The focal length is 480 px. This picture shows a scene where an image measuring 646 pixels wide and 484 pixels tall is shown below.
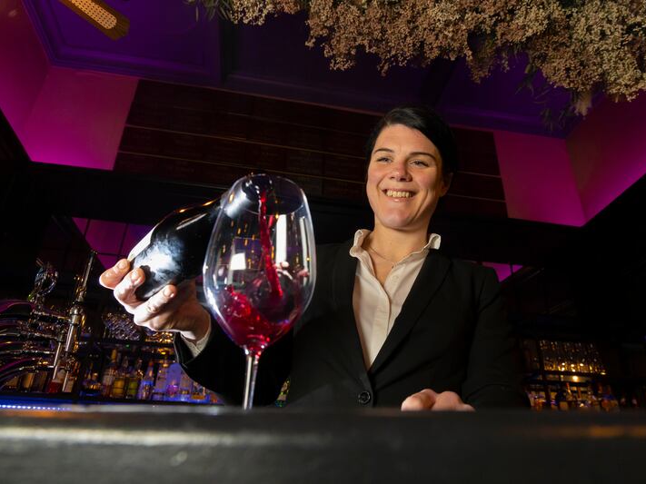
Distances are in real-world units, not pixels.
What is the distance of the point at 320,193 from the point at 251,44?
1185 millimetres

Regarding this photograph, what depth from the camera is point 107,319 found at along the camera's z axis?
3.38m

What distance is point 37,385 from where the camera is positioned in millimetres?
3266

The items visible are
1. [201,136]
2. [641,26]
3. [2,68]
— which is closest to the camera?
[641,26]

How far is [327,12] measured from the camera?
1.37 metres

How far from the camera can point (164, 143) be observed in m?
3.48

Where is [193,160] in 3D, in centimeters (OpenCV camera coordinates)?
(-93, -58, 345)

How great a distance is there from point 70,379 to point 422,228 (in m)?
2.92

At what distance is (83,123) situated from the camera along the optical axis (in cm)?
346

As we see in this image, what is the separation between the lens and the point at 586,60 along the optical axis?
1389mm

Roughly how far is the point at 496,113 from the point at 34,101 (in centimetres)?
353

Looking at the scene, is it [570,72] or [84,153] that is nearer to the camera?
[570,72]

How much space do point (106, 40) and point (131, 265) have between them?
3.39m

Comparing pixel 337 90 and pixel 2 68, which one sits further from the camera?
pixel 337 90

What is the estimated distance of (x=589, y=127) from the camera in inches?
154

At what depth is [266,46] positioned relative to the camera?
11.4 ft

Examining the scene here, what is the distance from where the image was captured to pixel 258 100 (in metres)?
3.82

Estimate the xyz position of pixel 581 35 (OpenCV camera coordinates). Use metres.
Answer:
(0.72, -0.58, 1.33)

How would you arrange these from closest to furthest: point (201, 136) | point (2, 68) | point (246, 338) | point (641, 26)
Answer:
point (246, 338) < point (641, 26) < point (2, 68) < point (201, 136)

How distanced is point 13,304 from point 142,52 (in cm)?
316

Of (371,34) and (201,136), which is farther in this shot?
(201,136)

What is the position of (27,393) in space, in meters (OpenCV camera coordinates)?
(-1.78, 0.92, 2.94)

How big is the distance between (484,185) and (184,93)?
248cm
